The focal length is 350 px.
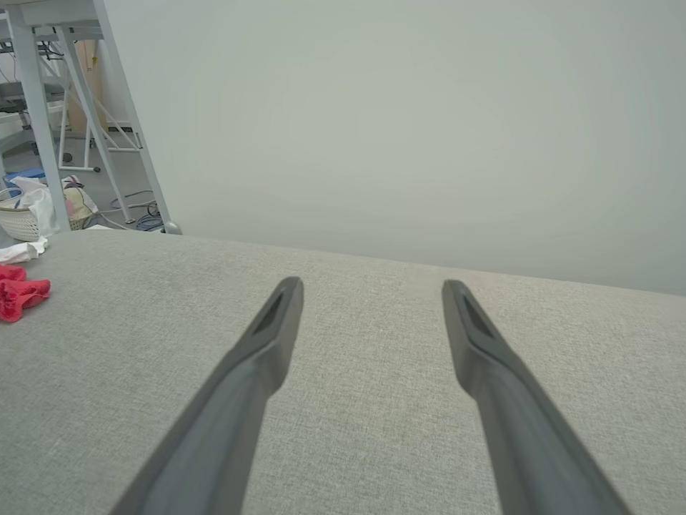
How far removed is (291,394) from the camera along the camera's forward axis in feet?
0.93

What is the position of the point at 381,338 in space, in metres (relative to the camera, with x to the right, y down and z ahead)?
(0.037, 0.077, 0.333)

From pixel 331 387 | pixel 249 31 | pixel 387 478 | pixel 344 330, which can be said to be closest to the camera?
pixel 387 478

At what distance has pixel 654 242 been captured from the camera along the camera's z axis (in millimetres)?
535

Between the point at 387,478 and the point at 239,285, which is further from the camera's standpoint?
the point at 239,285

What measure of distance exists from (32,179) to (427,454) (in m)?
1.81

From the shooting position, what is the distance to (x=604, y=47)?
0.43m

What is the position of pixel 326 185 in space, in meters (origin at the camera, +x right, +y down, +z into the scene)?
(-0.032, -0.140, 0.685)

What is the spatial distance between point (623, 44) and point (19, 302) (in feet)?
2.60

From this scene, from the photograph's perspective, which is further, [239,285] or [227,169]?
[227,169]

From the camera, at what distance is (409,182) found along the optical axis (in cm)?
62.5

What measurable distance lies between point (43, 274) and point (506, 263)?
0.72 meters

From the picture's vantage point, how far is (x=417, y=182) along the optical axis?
61.8cm

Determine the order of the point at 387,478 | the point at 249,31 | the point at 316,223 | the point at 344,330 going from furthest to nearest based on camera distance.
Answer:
the point at 316,223, the point at 249,31, the point at 344,330, the point at 387,478

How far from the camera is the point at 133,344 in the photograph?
0.34 metres

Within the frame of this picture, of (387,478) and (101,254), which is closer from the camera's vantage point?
(387,478)

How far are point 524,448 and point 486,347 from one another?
0.078 ft

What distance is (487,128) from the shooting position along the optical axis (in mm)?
535

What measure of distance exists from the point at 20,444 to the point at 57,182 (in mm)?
1175

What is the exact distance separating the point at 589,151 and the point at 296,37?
491mm

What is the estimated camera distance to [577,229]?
0.57m

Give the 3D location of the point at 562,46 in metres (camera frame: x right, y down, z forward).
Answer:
(0.298, -0.287, 0.450)

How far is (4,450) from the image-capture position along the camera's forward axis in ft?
0.85
